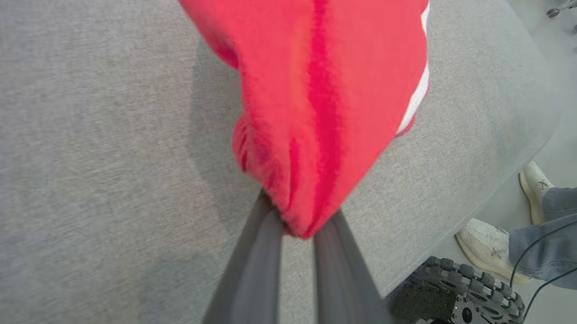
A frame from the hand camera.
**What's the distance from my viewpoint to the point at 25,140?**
About 12 cm.

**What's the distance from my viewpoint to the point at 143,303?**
About 13 cm.

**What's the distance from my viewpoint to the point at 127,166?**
About 13 cm.

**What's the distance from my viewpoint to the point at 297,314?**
About 16 cm.

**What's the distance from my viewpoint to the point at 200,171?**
About 14 cm.

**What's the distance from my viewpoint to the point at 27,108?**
About 12 cm.

